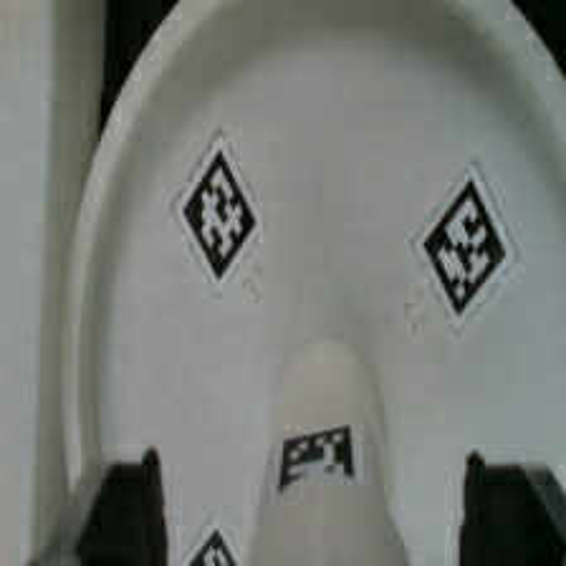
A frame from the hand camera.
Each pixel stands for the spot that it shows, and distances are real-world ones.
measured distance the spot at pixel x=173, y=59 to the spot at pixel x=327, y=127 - 5.4 centimeters
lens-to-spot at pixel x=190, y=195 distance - 14.7 centimeters
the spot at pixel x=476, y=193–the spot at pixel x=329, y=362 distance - 6.0 centimeters
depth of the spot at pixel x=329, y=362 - 14.3 centimeters
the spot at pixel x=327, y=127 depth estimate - 13.9 centimeters
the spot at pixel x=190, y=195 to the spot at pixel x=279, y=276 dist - 3.7 centimeters
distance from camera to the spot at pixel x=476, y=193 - 13.8 centimeters
